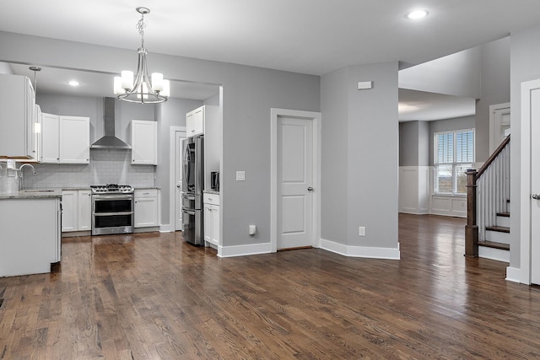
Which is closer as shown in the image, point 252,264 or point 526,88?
point 526,88

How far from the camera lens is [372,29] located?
4.05 meters

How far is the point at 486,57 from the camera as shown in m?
7.48

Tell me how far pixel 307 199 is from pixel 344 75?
6.08 ft

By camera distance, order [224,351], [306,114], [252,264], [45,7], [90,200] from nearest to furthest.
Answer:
[224,351], [45,7], [252,264], [306,114], [90,200]

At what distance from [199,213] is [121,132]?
9.49 feet

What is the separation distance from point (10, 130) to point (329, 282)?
3.70 metres

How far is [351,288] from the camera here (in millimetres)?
3748

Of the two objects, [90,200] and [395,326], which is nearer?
[395,326]

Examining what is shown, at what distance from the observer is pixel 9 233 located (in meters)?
4.21

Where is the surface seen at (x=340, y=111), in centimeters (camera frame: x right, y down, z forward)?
(98, -95, 548)

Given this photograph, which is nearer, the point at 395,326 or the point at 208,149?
the point at 395,326

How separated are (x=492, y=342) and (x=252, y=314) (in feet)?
5.34

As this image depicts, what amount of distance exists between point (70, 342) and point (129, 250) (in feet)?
10.6

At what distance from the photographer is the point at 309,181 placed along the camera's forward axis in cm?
592

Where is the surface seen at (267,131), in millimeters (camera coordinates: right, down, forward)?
(-30, -687, 5543)

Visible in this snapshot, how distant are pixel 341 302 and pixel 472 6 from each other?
2.83 meters

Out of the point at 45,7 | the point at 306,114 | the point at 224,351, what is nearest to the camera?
the point at 224,351

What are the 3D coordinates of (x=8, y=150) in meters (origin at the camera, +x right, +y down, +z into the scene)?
(-2.76, -0.31, 4.16)

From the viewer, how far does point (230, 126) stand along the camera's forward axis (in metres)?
5.29

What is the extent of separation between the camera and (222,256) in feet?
17.0

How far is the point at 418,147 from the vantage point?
11.2m

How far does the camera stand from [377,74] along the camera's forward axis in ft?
17.0
